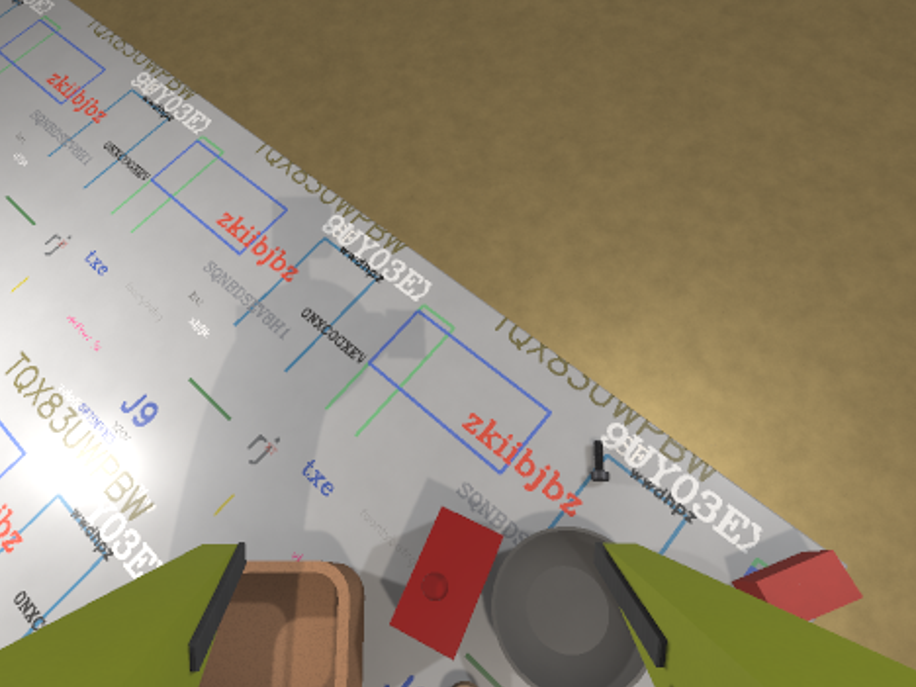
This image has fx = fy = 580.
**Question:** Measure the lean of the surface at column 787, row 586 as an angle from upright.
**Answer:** ~90 degrees.

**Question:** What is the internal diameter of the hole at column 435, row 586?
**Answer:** ~19 millimeters.

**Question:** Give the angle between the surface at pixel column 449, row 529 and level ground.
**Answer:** ~0 degrees.

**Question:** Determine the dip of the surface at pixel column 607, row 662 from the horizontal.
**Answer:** ~44 degrees.

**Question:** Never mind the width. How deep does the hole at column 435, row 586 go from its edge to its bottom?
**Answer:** ~5 millimeters.

